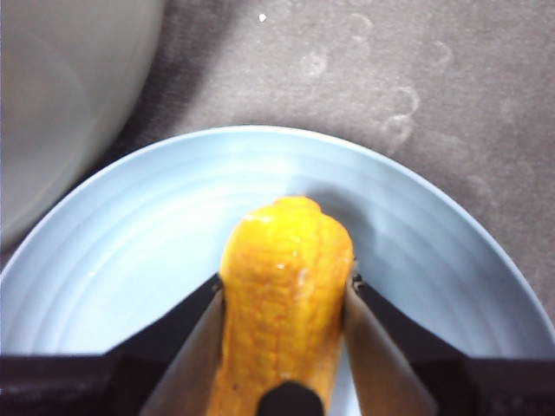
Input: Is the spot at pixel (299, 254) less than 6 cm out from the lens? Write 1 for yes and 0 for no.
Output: 0
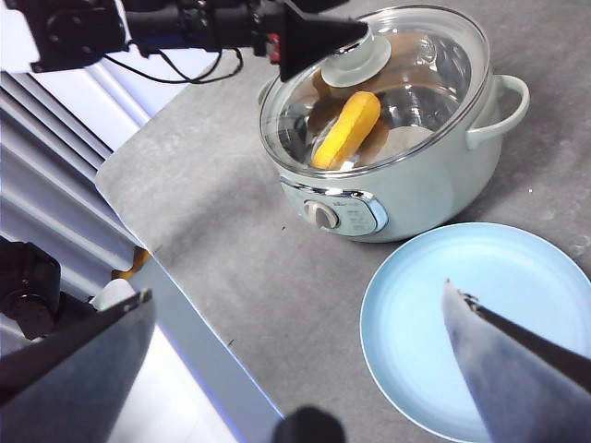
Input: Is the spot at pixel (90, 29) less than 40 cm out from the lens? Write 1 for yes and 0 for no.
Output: 1
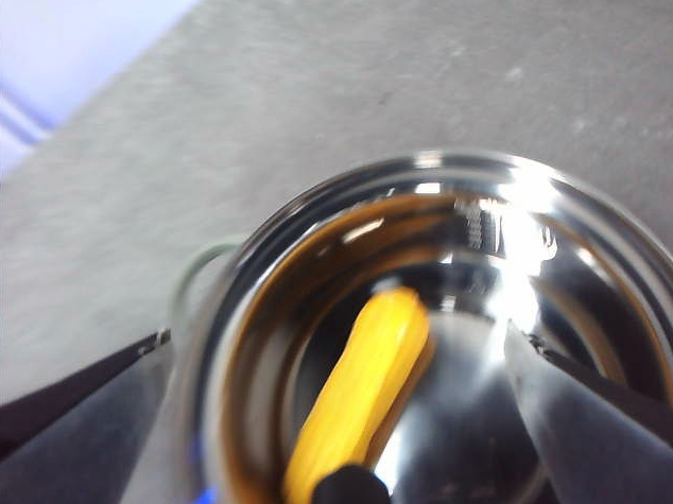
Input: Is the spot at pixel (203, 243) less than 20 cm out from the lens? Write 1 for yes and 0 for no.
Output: 0
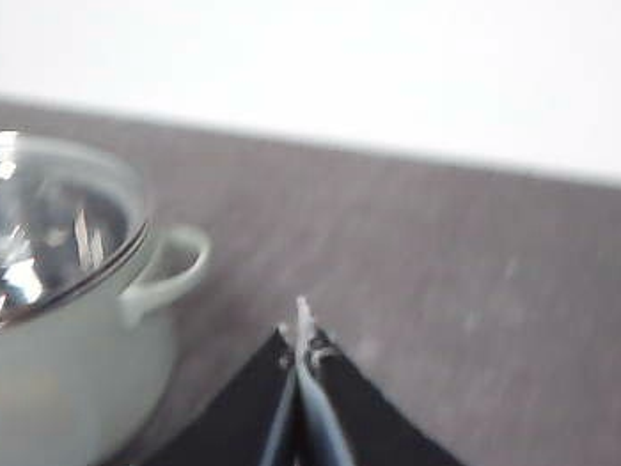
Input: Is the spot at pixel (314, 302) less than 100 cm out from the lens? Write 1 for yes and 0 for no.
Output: 1
